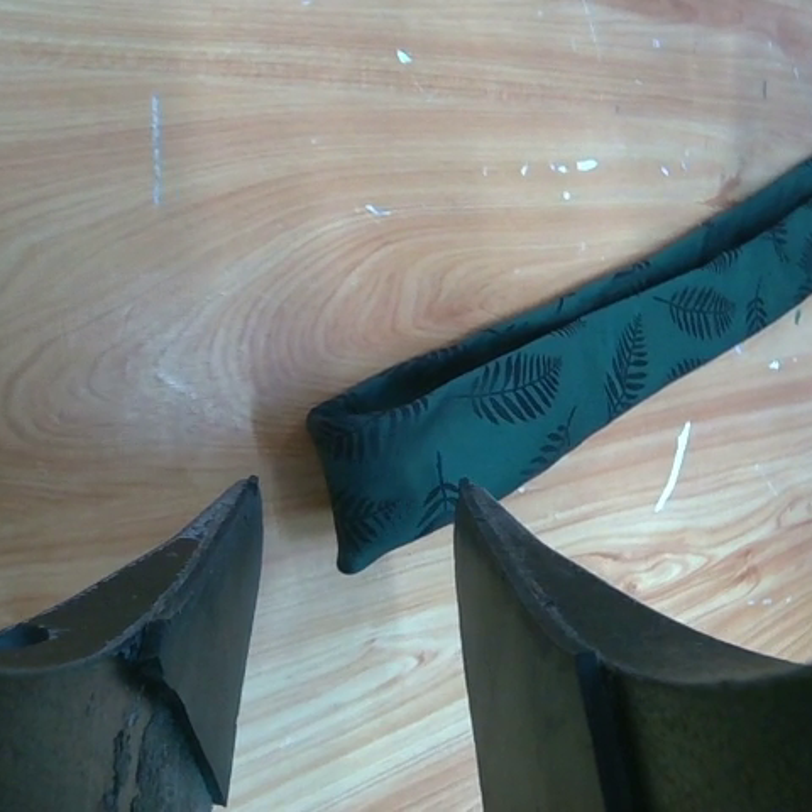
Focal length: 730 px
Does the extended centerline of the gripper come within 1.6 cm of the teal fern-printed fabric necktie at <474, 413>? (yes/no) No.
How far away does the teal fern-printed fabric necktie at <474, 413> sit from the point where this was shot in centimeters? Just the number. 18.6
